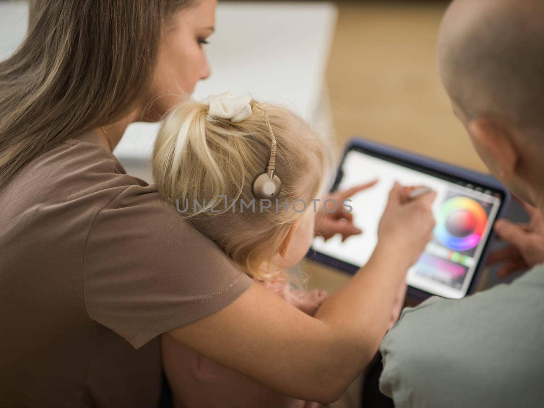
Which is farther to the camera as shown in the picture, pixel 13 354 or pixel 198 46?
pixel 198 46

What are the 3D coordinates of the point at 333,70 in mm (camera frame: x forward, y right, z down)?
(2285, 279, -607)

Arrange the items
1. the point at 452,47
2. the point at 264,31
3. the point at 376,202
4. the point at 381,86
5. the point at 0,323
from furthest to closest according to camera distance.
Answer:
the point at 381,86
the point at 264,31
the point at 376,202
the point at 0,323
the point at 452,47

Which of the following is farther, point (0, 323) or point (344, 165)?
point (344, 165)

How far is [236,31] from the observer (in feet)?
5.84

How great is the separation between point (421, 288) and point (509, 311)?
49cm

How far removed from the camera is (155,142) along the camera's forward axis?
709mm

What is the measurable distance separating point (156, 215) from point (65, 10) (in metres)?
0.34

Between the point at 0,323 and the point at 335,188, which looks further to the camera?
the point at 335,188

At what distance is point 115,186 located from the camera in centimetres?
62

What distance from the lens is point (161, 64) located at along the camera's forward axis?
0.77 meters

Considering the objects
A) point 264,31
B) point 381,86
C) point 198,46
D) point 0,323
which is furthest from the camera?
point 381,86

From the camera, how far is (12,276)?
1.95 feet

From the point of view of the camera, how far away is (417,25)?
243 centimetres

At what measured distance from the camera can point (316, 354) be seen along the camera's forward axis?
63 cm

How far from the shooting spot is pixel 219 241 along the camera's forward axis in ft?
2.21

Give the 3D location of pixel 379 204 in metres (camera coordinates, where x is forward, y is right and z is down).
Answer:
(1.07, 0.23, 0.00)

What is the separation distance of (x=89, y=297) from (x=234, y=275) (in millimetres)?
175

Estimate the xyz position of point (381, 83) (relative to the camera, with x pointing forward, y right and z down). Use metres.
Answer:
(2.21, 0.48, -0.53)

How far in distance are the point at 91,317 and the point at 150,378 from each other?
0.19m

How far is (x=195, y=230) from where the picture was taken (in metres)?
0.62

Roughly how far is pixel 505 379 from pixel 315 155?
37 cm

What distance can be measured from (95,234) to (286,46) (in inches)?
48.9
